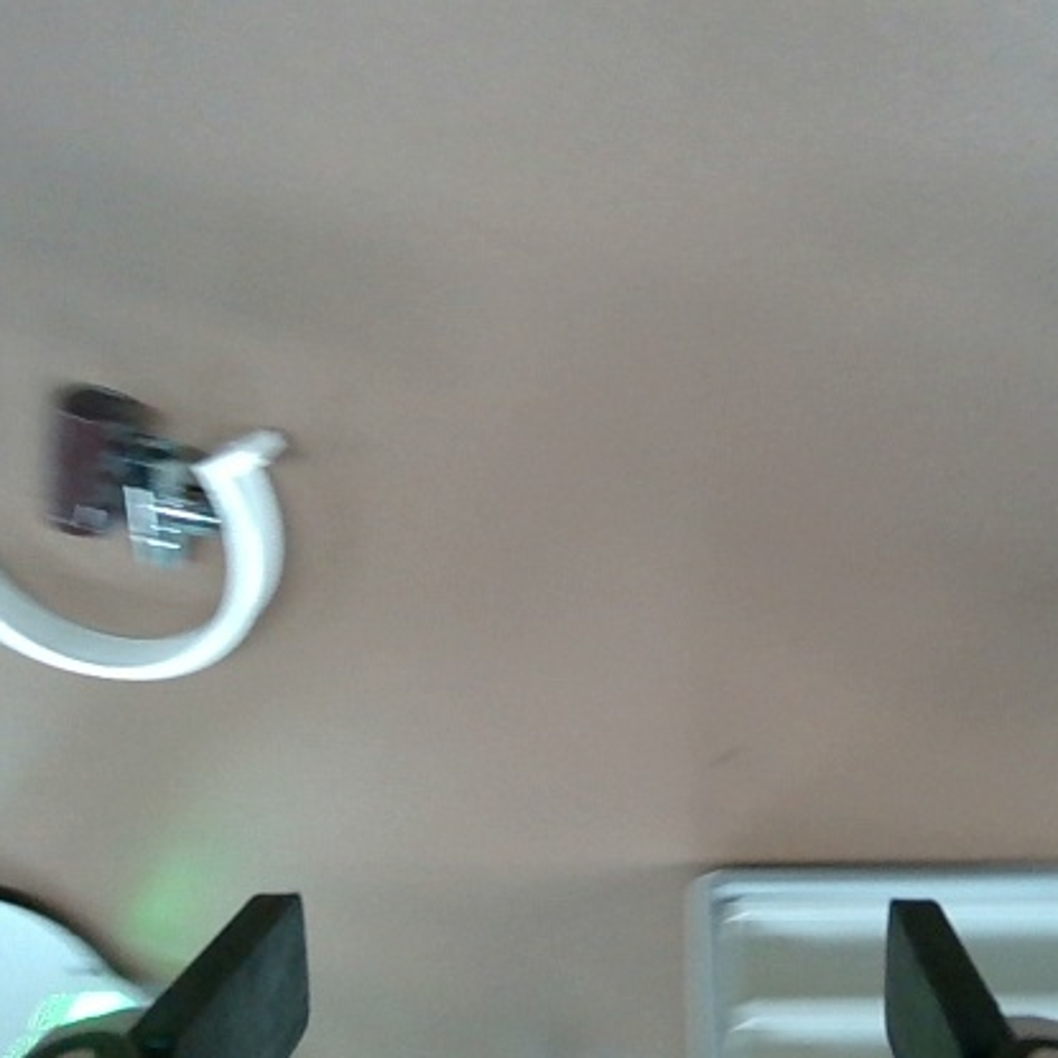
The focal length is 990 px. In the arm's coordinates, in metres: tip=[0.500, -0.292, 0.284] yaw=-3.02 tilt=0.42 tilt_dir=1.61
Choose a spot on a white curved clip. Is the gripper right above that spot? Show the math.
White curved clip: at (233, 478)
Spot straight below the gripper: (654, 395)
Error right in the image ≈ -0.179 m
Error up in the image ≈ -0.028 m
Image right, in the arm's axes = (cos(yaw), sin(yaw)) = (cos(-3.02), sin(-3.02)) = (-0.993, -0.121)
Image up, in the arm's axes = (-sin(yaw), cos(yaw)) = (0.121, -0.993)
Move = error right × image right + error up × image up = -0.179 × (-0.993, -0.121) + (-0.028) × (0.121, -0.993) = (0.174, 0.049) m
Target = tip + move = (0.500, -0.292) + (0.174, 0.049) = (0.674, -0.243) m
Distance to move = √(0.174² + 0.049²) = 0.181 m
Lined up (within 0.02 m)? 0.181 ≥ 0.02, so no
